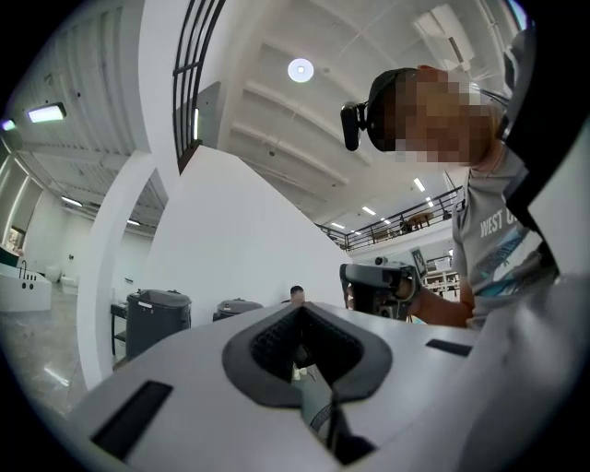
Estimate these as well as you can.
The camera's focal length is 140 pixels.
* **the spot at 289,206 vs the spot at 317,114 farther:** The spot at 317,114.
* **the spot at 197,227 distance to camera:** 181 centimetres.
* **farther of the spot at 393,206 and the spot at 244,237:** The spot at 393,206.
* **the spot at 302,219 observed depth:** 295 centimetres.
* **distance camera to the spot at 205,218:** 189 centimetres.
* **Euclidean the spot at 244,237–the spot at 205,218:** 68 centimetres.
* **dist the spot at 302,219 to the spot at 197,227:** 197 centimetres.
